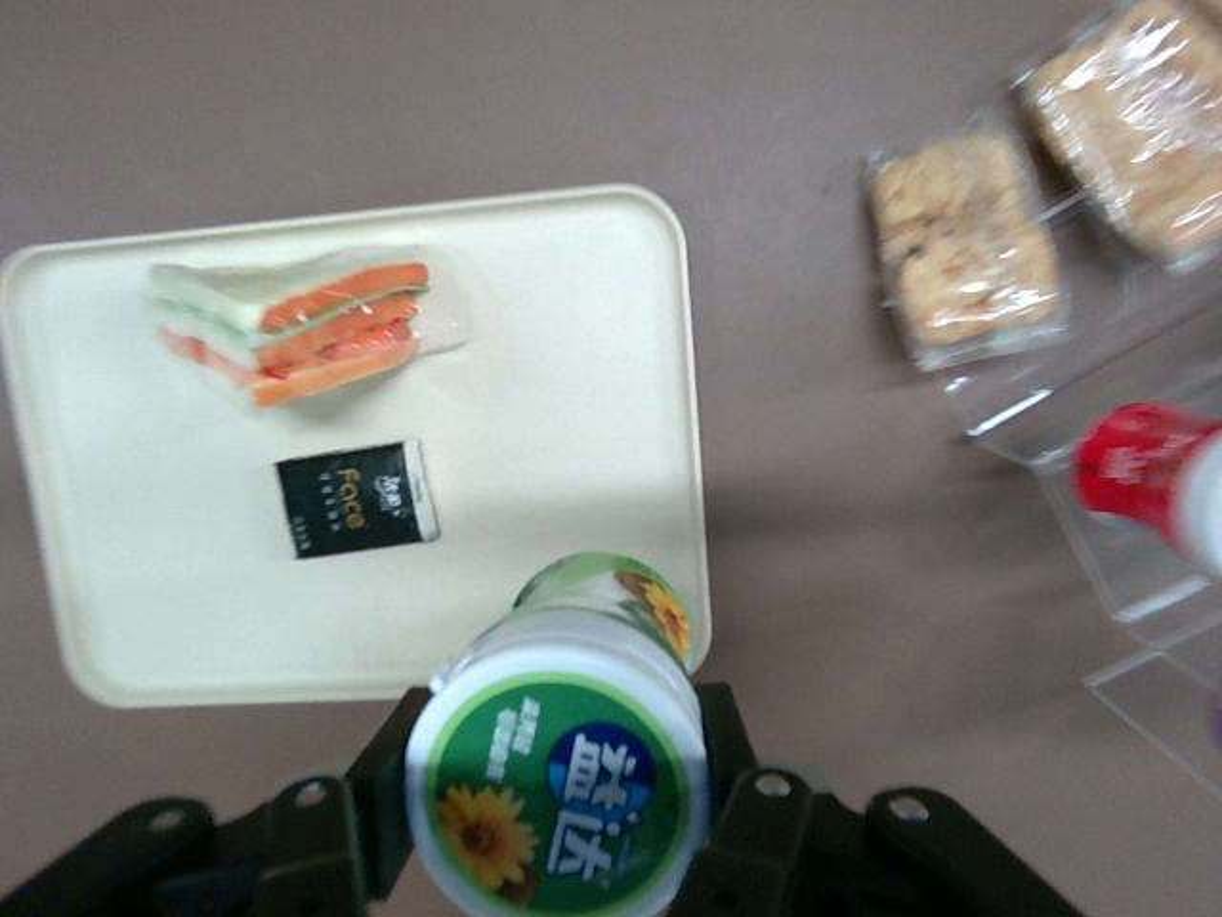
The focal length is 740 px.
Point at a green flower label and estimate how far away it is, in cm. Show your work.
Pixel: (558, 784)
Opposite edges: (430, 794), (688, 794)
Apparent size = 688 - 430 = 258 px
Real size: about 4.4 cm
Distance = focal length * real size / apparent size = 740 * 4.4 / 258 = 12.6 cm
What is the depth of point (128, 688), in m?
0.442
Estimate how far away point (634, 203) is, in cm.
37.3
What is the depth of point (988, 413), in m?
0.376
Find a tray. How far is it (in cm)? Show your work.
Pixel: (554, 425)
Opposite edges: (30, 491), (695, 420)
Apparent size = sqrt((695 - 30)^2 + (491 - 420)^2) = 669 px
Real size: about 38.6 cm
Distance = focal length * real size / apparent size = 740 * 38.6 / 669 = 42.7 cm
